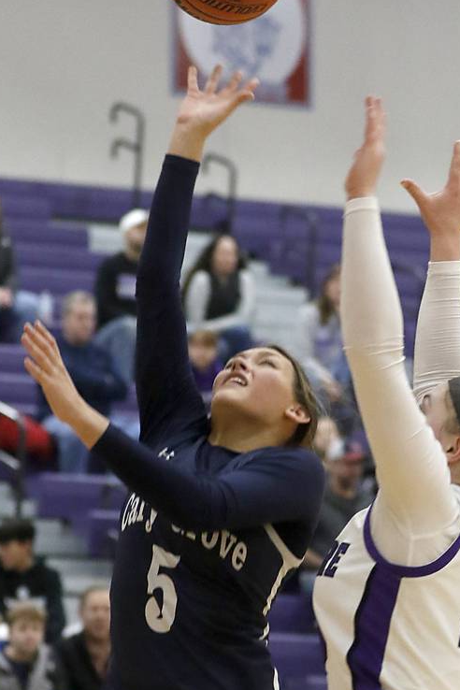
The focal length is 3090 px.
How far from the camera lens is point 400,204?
2919 centimetres

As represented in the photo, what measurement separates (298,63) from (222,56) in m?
1.01

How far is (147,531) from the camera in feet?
19.3

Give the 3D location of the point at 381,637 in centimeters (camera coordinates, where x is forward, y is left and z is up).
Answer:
(524, -26, -50)

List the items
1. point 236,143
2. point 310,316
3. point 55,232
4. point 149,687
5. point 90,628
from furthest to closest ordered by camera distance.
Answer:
1. point 236,143
2. point 55,232
3. point 310,316
4. point 90,628
5. point 149,687

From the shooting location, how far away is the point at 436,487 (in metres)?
5.08

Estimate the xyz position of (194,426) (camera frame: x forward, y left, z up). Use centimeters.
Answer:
(624, 7, -17)

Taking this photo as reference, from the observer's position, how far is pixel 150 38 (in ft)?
92.0

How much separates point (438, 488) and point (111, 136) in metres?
22.7

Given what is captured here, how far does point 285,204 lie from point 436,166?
2.80m

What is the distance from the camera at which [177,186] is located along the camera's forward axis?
244 inches

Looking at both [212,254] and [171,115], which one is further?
[171,115]

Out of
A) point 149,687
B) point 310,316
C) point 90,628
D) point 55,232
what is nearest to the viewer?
point 149,687

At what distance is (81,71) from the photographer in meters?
27.5

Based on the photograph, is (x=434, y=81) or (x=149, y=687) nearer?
(x=149, y=687)

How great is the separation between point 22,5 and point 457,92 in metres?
5.01

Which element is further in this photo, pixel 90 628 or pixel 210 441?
pixel 90 628

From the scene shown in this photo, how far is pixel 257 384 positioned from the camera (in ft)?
19.8

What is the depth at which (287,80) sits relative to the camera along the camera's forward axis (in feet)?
95.0

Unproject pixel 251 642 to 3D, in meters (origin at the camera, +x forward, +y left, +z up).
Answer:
(5.87, -0.04, -0.57)

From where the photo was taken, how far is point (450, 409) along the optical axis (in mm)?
5588

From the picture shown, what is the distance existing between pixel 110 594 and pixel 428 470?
983mm

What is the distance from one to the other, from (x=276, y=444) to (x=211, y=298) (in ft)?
46.1
